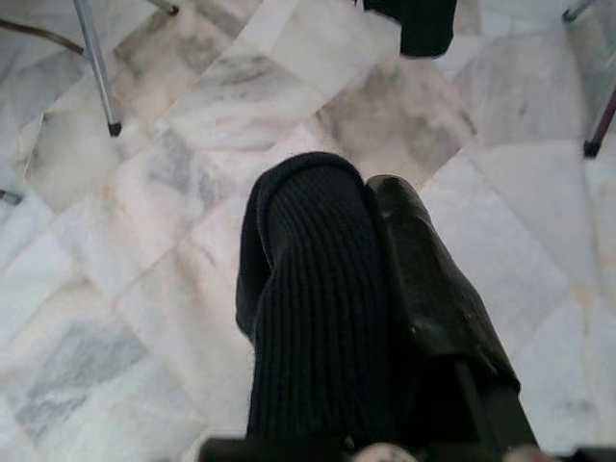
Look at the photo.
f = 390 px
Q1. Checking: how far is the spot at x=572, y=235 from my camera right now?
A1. 734 mm

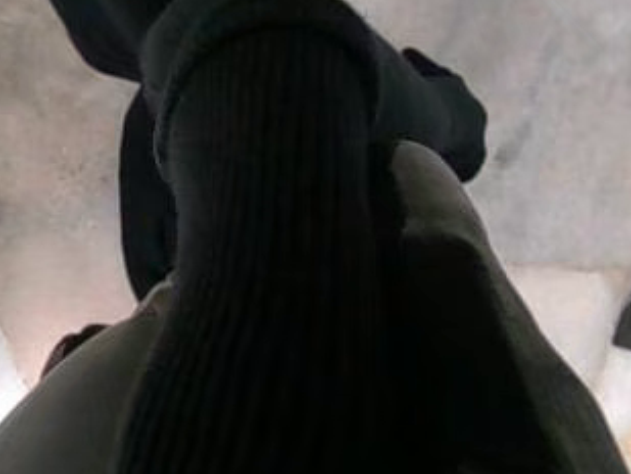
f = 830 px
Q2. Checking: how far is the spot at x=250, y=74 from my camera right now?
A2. 70 mm

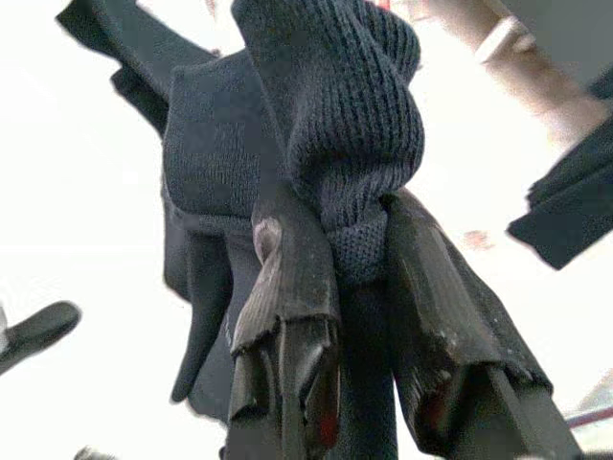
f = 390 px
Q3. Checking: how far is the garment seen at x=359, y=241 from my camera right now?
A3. 73 mm

